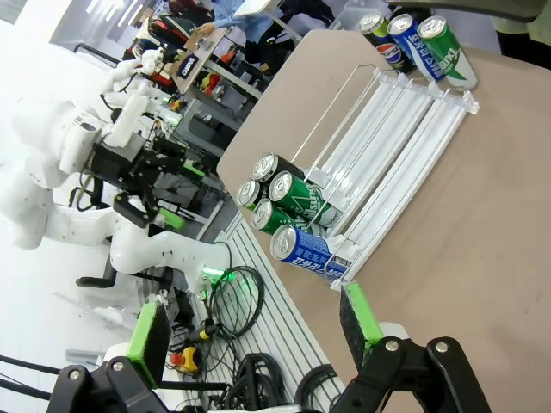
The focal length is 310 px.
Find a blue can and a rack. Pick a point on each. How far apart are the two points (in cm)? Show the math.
Blue can: at (295, 247), depth: about 41.8 cm
Rack: at (385, 146), depth: about 52.7 cm
Difference across the image: about 23.7 cm
Depth difference = 52.7 - 41.8 = 10.9 cm
Distance = sqrt(difference across the image^2 + depth difference^2) = sqrt(23.7^2 + 10.9^2) = 26.1 cm
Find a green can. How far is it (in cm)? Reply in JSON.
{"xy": [299, 197], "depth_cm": 48.2}
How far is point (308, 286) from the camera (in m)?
0.56
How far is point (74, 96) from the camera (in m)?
3.15
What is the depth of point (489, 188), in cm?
36.3
